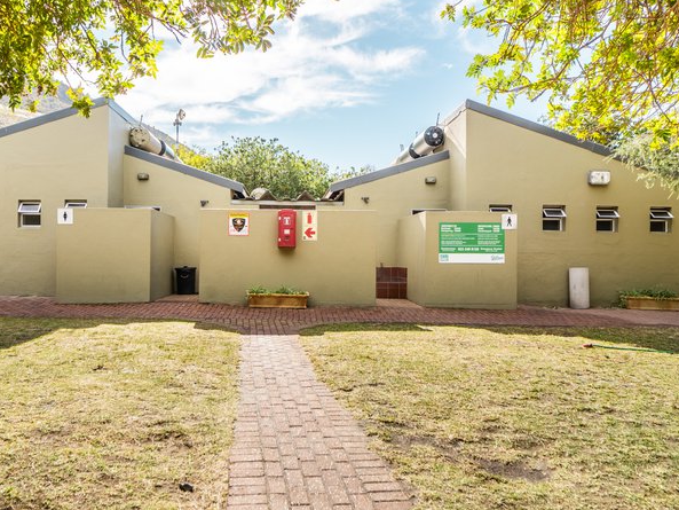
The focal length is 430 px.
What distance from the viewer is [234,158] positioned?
96.4ft

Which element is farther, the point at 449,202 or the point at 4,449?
the point at 449,202

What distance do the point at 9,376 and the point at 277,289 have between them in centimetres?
701

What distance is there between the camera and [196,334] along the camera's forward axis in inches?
278

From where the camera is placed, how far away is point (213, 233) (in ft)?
36.0

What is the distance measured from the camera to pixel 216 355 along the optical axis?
19.0 ft

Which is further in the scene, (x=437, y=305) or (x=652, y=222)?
(x=652, y=222)

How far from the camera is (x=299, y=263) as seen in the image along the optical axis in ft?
36.9

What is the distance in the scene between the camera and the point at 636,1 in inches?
160

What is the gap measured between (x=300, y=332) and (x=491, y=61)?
16.9ft

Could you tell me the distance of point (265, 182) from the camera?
1152 inches

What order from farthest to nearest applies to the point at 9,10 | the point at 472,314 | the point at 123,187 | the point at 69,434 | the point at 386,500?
1. the point at 123,187
2. the point at 472,314
3. the point at 9,10
4. the point at 69,434
5. the point at 386,500

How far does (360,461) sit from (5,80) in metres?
5.26

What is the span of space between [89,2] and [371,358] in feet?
17.7

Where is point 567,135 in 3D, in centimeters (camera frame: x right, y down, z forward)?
(664, -353, 1356)

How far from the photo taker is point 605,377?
5.56m

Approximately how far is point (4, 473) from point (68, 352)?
3.46 meters

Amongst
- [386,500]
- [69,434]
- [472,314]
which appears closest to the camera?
[386,500]

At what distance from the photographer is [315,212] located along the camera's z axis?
11243 mm

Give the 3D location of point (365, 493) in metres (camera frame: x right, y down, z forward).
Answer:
(0.14, 1.42, 2.59)

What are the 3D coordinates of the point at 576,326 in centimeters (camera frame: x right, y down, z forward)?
(493, 151, 972)

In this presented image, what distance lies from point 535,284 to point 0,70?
43.9 ft

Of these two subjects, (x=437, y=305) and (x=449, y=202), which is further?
(x=449, y=202)
